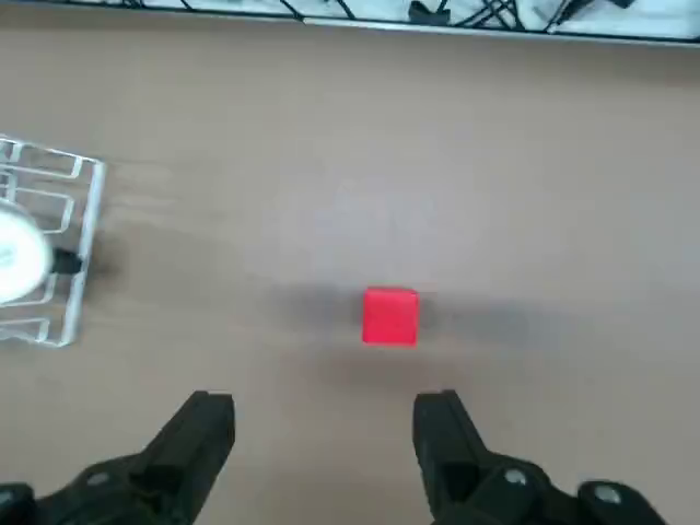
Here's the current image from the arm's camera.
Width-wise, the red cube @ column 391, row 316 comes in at 5.1 cm.
